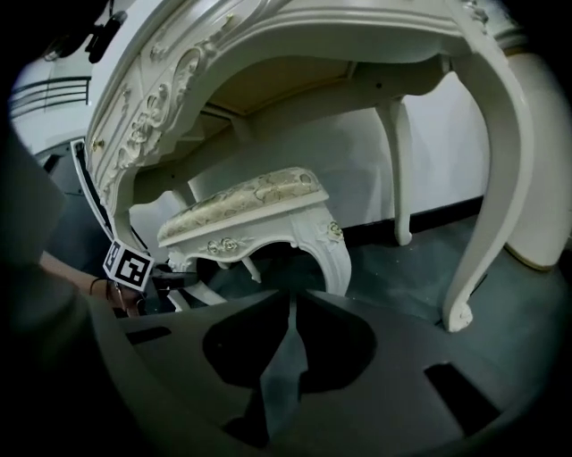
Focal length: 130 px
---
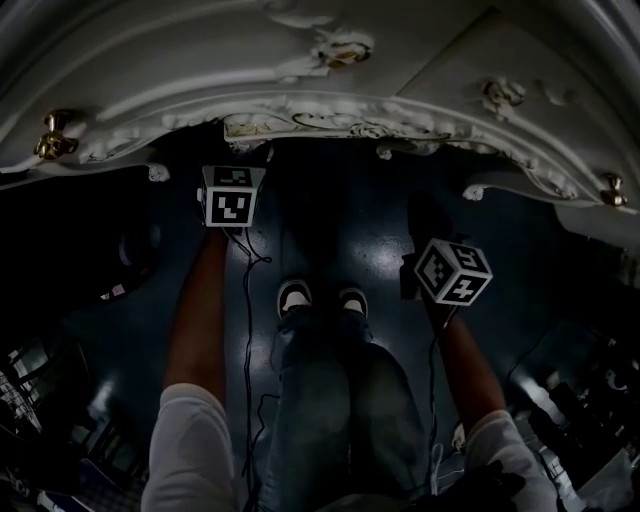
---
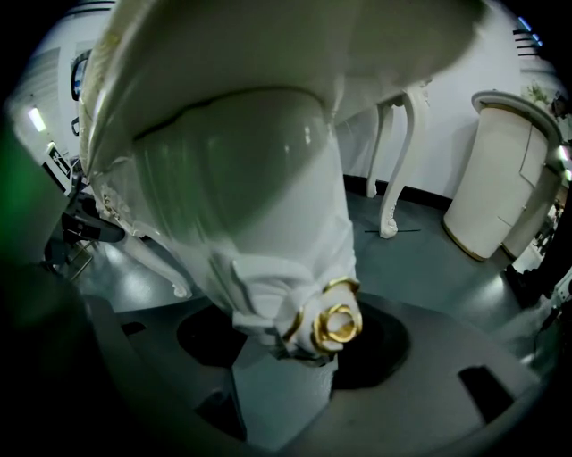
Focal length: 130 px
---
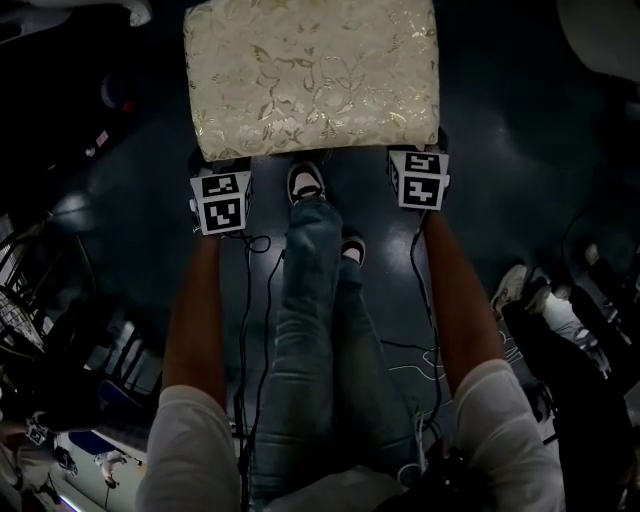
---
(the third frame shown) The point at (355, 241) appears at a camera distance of 52 centimeters.
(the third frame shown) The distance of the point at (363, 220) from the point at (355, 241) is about 16 centimeters.
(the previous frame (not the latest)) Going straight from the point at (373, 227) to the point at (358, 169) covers 43 centimeters.
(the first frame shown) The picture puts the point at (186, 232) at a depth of 21 centimeters.
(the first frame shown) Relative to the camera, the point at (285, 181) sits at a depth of 17 centimeters.
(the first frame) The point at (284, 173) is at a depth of 18 centimeters.
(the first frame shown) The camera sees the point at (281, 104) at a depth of 36 centimeters.
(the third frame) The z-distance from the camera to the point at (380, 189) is 80 centimeters.
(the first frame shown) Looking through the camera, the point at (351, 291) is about 44 centimeters away.
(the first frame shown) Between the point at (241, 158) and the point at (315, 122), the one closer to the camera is the point at (315, 122).
